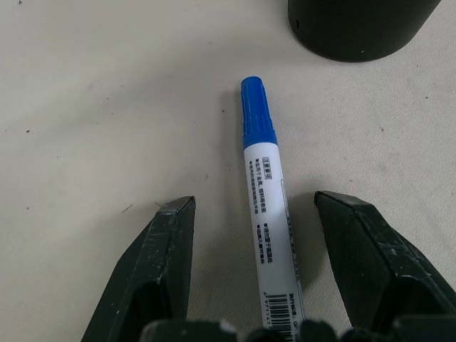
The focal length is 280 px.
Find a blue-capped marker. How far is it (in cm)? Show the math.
Pixel: (267, 206)
Edge pixels: (250, 211), (287, 207)
Apparent size = sqrt((287 - 250)^2 + (211 - 207)^2) = 37 px
Actual size: about 1.3 cm
Distance = focal length * actual size / apparent size = 280 * 1.3 / 37 = 9.8 cm
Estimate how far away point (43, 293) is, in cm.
11.3
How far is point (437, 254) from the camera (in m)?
0.098
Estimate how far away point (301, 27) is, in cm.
12.9
